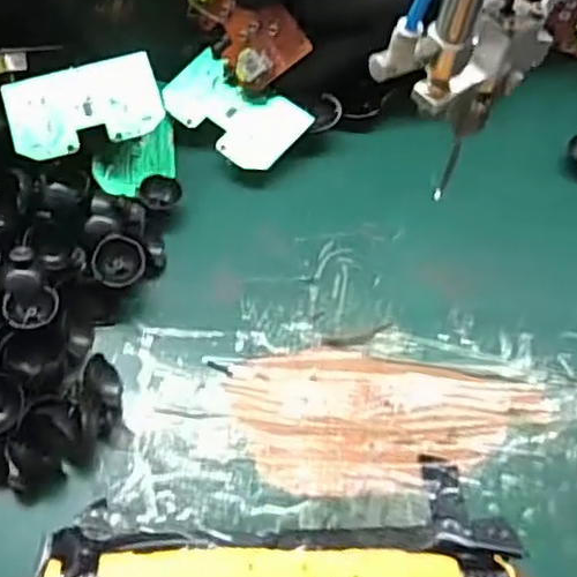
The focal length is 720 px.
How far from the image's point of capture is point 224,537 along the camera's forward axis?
1.152 feet

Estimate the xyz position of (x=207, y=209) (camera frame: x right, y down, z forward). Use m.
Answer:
(-0.051, -0.049, 0.445)

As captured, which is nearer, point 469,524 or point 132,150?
point 469,524

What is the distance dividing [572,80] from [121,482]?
41.1 centimetres

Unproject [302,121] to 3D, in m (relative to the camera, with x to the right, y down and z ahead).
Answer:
(0.009, -0.108, 0.463)

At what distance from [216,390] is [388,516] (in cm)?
9.5

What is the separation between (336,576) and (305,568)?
0.013m

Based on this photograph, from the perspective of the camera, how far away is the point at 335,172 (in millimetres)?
464

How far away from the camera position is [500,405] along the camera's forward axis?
1.332 ft

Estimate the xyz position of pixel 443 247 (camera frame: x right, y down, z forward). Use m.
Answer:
(0.088, -0.028, 0.456)

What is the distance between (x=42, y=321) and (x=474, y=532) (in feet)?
0.728

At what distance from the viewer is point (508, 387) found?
1.351 ft

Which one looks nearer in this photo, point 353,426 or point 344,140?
point 353,426

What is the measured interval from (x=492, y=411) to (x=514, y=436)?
0.014 m

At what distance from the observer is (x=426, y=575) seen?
33.9 centimetres

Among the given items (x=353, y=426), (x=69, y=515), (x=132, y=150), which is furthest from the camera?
(x=132, y=150)

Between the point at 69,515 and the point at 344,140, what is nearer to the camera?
the point at 69,515

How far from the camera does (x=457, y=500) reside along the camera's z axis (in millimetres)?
376

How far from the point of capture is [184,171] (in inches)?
17.88

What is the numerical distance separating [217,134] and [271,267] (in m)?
0.097

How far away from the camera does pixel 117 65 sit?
0.421 meters

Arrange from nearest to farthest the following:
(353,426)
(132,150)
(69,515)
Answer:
1. (69,515)
2. (353,426)
3. (132,150)

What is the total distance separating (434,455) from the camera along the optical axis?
387mm
